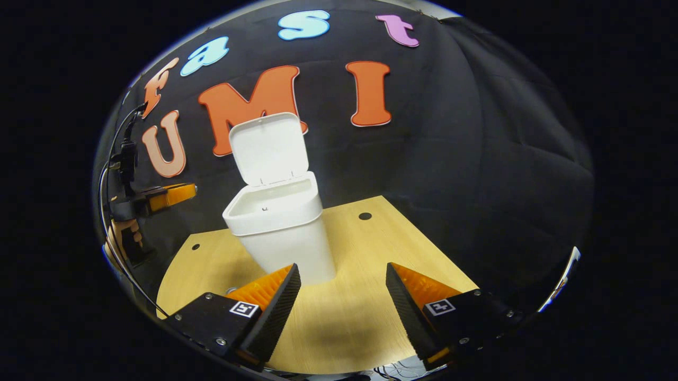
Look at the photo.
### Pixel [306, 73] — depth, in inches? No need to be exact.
Around 16 inches.

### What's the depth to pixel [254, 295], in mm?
The depth is 84 millimeters.

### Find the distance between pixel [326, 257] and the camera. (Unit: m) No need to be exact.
Estimated at 0.36 meters.

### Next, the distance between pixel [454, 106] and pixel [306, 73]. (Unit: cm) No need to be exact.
It's about 54 centimeters.

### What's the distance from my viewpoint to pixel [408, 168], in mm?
Pixel [408, 168] sits about 699 millimeters away.

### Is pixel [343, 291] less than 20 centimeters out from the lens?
nope

